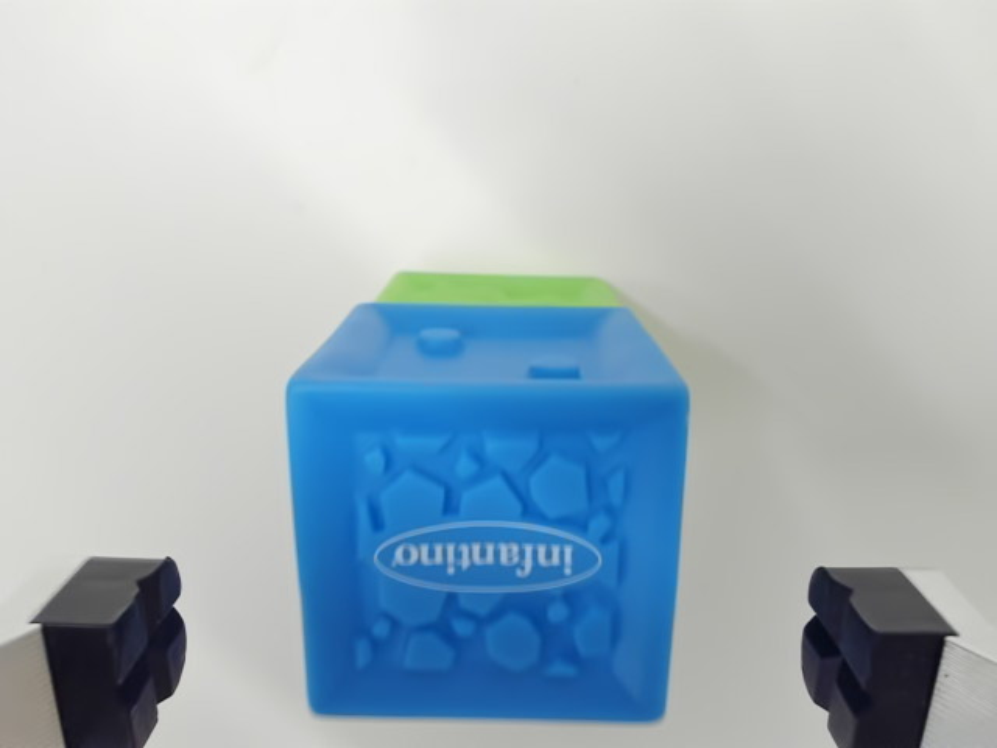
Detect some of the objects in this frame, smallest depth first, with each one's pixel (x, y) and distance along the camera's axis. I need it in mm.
blue rubber block: [488, 499], 110 mm
green rubber block: [522, 290], 186 mm

